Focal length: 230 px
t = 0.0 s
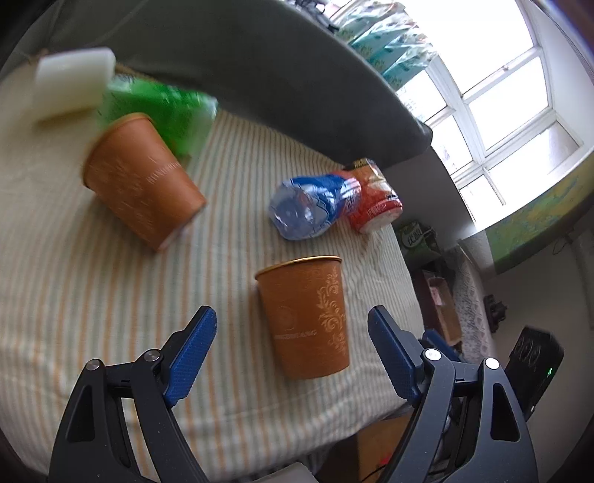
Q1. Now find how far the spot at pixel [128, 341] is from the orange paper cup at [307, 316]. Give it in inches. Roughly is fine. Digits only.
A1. 5

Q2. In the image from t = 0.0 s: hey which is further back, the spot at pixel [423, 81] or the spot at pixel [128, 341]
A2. spot at pixel [423, 81]

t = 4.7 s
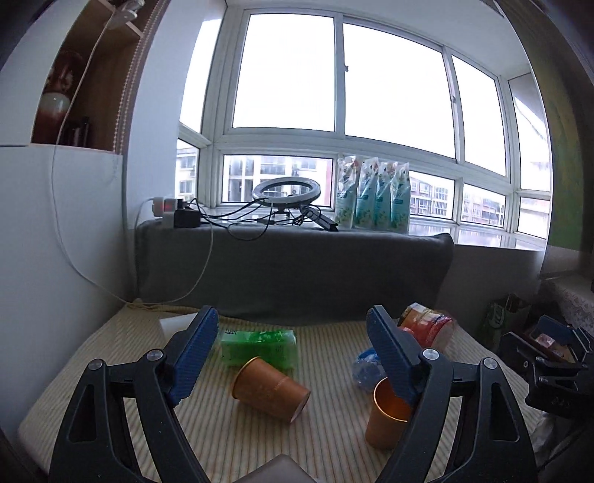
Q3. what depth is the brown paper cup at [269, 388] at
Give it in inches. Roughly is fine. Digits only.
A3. 9

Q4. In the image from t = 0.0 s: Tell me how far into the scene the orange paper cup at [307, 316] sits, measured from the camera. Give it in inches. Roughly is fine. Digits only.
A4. 6

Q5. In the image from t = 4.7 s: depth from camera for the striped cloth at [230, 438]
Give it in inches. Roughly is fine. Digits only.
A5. 8

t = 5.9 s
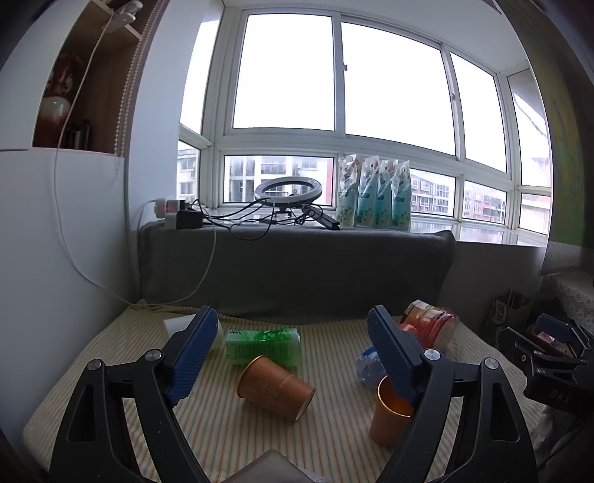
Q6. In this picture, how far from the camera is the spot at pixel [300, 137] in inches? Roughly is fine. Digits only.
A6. 46

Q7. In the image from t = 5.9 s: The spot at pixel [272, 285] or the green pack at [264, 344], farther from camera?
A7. spot at pixel [272, 285]

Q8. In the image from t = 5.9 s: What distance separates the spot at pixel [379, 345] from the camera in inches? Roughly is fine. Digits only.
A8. 4

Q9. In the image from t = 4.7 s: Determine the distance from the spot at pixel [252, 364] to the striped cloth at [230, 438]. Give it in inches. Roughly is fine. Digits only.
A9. 4

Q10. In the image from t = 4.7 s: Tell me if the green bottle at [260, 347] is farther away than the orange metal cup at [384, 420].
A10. yes

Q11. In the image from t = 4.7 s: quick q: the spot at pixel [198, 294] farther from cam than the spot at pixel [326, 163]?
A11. no

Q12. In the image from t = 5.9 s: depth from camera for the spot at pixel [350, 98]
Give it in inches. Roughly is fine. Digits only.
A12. 45

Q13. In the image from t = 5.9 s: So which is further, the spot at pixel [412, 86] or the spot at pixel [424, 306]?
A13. spot at pixel [412, 86]

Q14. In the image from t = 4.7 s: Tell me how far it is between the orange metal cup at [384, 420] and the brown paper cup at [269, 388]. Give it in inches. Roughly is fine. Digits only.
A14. 5

